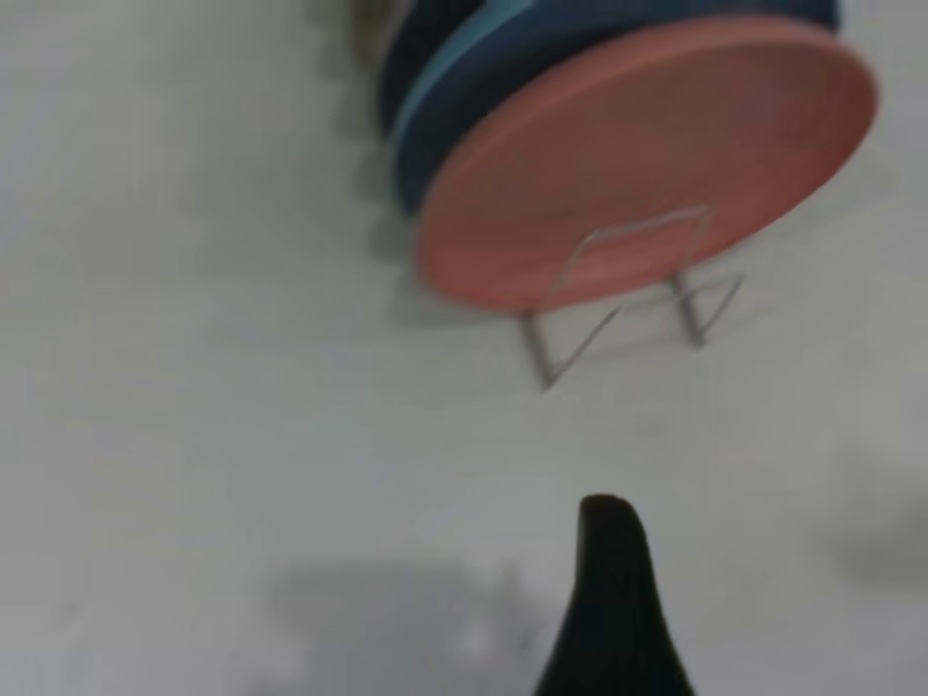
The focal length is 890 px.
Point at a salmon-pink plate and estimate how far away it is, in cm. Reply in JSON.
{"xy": [727, 115], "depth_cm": 38.3}
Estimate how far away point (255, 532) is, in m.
0.443
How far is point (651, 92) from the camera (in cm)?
35.7
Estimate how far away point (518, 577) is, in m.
0.442
